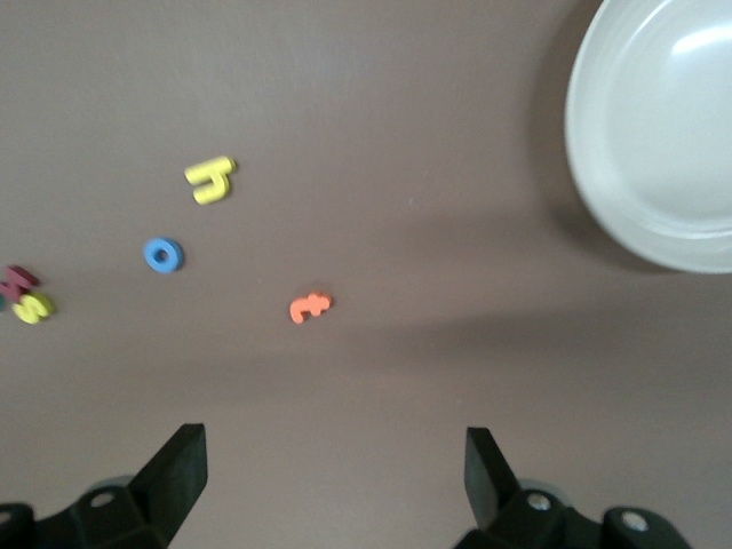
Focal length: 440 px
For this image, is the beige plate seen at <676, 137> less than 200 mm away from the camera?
no
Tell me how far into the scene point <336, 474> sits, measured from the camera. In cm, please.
around 37.1 cm
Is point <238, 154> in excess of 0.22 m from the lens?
yes
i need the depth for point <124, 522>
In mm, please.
around 98 mm
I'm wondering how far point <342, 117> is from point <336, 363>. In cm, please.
around 17.9 cm
